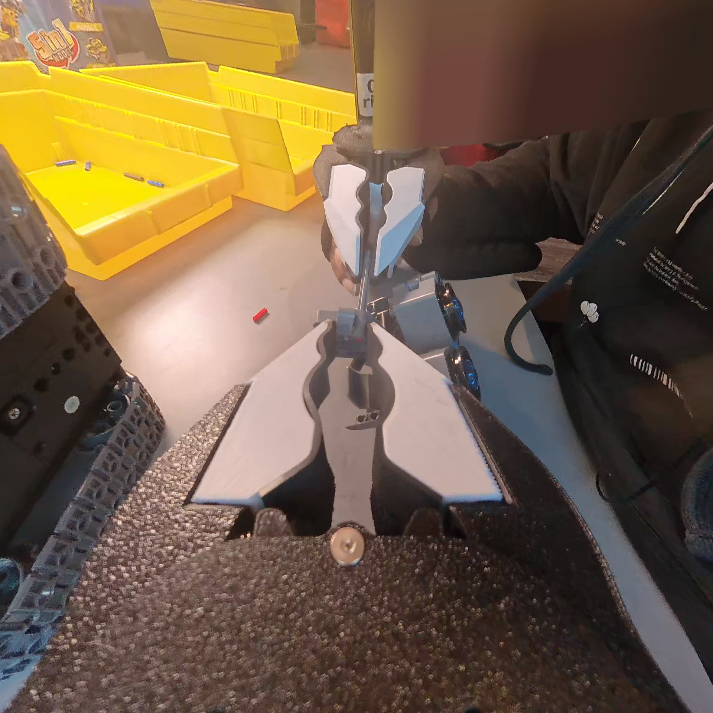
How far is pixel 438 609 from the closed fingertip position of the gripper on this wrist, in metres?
0.120

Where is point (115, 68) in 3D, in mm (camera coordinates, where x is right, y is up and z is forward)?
(-311, 371, 386)

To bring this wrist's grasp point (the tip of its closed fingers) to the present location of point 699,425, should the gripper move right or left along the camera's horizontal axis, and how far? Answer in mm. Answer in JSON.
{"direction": "right", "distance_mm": 185}

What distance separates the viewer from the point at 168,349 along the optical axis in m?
0.230

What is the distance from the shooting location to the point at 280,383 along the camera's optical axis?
96mm

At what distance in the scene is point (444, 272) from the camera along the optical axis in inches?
12.93

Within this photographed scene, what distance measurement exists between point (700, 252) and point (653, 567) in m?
0.175

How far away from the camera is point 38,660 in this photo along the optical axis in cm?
11.9

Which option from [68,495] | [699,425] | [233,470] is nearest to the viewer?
[233,470]

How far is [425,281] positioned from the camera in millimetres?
154

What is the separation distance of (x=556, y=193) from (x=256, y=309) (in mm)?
338

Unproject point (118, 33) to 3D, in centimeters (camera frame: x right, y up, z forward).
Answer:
(-54.7, 74.3, 68.8)

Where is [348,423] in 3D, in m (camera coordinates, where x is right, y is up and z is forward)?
(-0.006, -0.045, 0.204)

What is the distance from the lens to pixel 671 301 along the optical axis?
0.183m

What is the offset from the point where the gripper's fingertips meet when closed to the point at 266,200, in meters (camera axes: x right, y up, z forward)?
(-0.120, 0.193, 0.244)

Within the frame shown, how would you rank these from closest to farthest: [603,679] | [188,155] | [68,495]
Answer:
[603,679] < [68,495] < [188,155]

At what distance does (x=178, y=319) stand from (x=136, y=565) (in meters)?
0.238

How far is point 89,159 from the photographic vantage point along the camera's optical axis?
417mm

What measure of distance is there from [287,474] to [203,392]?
16.7 cm

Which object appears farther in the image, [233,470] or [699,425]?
[699,425]

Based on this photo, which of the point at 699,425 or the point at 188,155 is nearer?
the point at 699,425

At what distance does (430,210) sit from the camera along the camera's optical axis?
0.861 ft

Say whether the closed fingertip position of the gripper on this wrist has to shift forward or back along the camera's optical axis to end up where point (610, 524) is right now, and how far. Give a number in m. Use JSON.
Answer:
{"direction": "forward", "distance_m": 0.025}

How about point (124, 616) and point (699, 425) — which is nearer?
point (124, 616)

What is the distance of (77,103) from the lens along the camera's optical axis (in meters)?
0.370

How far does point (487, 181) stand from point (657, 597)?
35.1cm

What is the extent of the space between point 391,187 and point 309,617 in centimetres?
21.2
